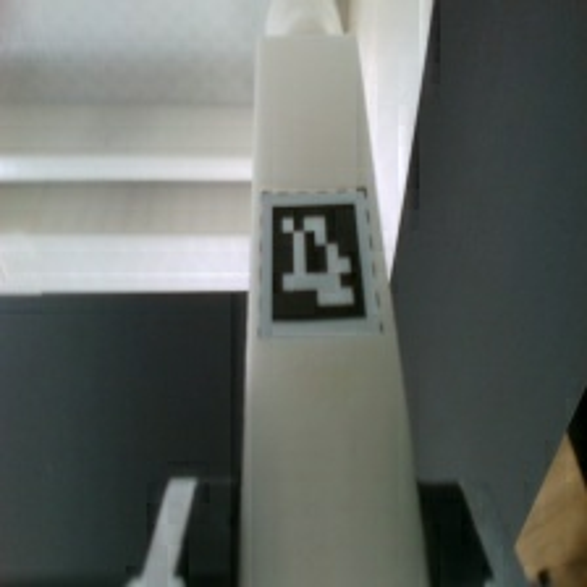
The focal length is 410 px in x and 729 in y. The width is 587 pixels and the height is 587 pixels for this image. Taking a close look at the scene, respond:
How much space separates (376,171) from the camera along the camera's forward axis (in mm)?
187

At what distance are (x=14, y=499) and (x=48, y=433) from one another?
64mm

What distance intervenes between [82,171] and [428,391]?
0.227 m

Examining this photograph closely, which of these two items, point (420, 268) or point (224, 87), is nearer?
point (224, 87)

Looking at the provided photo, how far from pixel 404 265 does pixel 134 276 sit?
0.149m

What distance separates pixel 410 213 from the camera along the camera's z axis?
0.231 meters

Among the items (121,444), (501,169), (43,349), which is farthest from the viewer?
(121,444)

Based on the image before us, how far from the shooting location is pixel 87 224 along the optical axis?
0.194 meters

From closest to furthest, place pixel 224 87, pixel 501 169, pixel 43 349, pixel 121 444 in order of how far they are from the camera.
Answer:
1. pixel 224 87
2. pixel 501 169
3. pixel 43 349
4. pixel 121 444

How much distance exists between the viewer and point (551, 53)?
0.652 feet

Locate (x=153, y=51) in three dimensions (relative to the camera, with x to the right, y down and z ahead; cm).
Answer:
(-6.5, -6.0, 18.6)

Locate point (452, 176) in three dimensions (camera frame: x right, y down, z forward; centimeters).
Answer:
(8.3, -3.4, 22.3)

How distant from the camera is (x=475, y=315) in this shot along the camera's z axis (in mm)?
265

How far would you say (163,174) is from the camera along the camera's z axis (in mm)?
182

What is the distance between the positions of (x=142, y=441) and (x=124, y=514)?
60mm

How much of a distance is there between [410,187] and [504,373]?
12.3cm

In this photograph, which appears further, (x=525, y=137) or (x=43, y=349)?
(x=43, y=349)

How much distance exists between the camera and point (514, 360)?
0.284m

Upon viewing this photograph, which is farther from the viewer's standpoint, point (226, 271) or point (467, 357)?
point (467, 357)

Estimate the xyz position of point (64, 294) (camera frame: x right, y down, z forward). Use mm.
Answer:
(-135, 2, 241)

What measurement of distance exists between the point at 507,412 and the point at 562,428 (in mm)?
51

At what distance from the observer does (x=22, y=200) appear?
199 mm

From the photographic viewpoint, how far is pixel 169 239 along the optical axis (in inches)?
7.61
